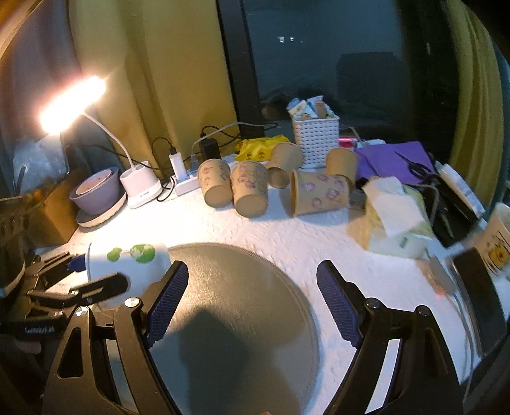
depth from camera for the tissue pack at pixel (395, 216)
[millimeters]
189 mm
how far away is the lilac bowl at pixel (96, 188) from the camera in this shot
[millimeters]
347 mm
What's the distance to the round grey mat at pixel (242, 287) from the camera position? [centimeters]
22.1 cm
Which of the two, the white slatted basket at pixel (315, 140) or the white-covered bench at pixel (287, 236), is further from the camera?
the white slatted basket
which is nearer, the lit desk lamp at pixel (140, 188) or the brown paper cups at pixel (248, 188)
the brown paper cups
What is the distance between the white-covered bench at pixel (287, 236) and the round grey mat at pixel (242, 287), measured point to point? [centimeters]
10.2 cm
